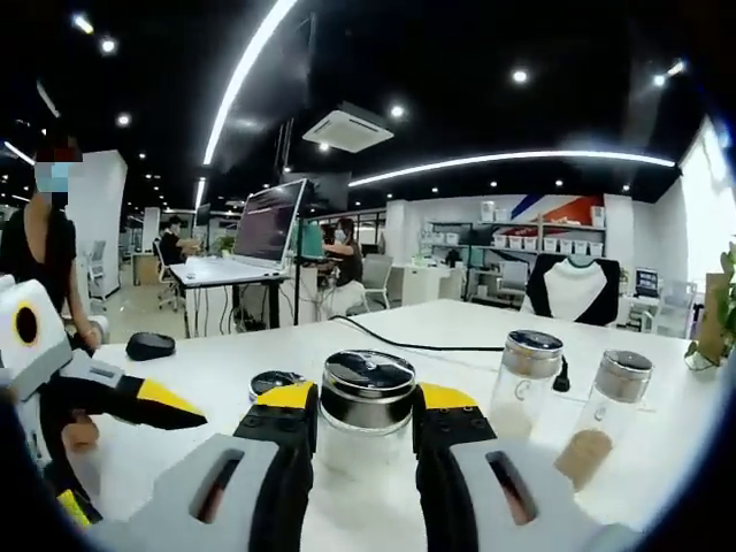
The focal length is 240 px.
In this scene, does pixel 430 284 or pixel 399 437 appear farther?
pixel 430 284

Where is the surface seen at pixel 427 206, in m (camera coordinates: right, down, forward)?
(1.490, -1.699, 5.627)

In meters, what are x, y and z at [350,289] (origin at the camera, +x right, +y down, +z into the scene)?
(-0.145, 0.120, 2.202)

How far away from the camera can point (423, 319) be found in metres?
0.69

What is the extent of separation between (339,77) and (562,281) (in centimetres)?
285.9

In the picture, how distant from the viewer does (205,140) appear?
3.14 metres

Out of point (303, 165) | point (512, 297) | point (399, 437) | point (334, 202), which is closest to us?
point (399, 437)

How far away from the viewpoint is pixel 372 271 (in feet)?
8.40

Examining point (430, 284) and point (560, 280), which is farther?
point (430, 284)

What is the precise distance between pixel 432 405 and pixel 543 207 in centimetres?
553.5

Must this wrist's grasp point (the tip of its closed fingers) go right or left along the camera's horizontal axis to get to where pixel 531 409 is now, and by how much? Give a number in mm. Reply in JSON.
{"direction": "right", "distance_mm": 125}

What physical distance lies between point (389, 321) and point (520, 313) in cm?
57.6

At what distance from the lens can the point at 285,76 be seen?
43.9 cm

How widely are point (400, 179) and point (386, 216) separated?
3.184 feet

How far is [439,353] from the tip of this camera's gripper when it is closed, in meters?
0.35

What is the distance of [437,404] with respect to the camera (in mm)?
84

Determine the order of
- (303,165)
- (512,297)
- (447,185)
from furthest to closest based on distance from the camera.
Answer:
(447,185)
(303,165)
(512,297)

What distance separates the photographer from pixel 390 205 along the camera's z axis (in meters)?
5.73

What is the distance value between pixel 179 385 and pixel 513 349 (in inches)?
15.05

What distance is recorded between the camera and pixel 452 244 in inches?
206.17

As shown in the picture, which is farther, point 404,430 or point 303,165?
point 303,165

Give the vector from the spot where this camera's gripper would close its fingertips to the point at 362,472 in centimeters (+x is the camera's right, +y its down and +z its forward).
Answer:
(-1.4, 11.4, 3.1)

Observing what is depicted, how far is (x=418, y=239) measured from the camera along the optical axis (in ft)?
18.91

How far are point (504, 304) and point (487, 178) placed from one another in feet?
9.31

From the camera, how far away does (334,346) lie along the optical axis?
455 millimetres

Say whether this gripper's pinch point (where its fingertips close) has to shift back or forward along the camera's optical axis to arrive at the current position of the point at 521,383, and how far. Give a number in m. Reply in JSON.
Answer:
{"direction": "forward", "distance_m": 0.021}

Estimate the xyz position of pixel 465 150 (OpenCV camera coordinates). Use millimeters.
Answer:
(1756, -2235, 3629)
